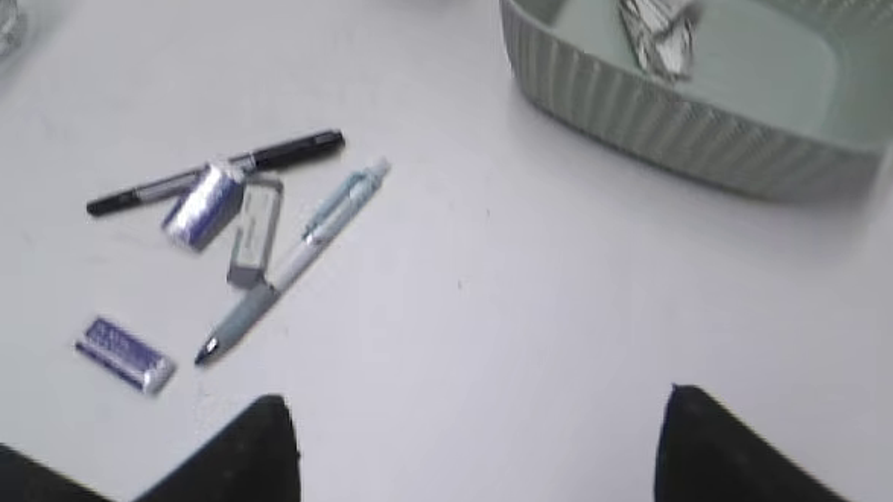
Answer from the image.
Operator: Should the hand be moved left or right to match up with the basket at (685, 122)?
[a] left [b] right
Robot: b
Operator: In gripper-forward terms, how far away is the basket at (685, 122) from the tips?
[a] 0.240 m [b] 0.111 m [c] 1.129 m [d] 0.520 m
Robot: a
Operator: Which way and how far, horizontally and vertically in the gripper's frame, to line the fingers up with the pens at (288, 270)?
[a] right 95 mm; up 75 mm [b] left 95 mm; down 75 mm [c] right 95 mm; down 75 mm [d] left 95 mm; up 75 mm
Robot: b
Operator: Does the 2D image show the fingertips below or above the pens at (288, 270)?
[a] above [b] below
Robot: b
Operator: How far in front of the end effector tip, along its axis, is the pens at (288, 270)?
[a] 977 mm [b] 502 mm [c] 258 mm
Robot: c
